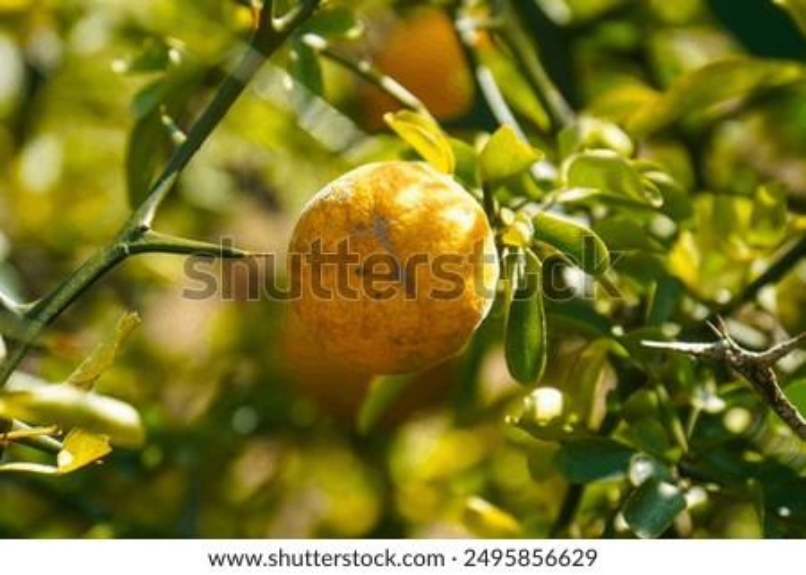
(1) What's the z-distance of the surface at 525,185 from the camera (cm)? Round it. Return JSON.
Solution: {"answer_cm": 43}
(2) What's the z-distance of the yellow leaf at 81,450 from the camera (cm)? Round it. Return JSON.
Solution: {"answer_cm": 37}
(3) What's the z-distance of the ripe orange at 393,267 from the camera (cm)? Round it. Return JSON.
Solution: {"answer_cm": 38}
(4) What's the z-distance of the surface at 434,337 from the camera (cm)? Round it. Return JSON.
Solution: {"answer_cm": 39}
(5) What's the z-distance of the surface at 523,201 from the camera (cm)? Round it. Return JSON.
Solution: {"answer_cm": 43}
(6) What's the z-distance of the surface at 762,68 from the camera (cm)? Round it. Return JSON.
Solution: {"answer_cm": 48}
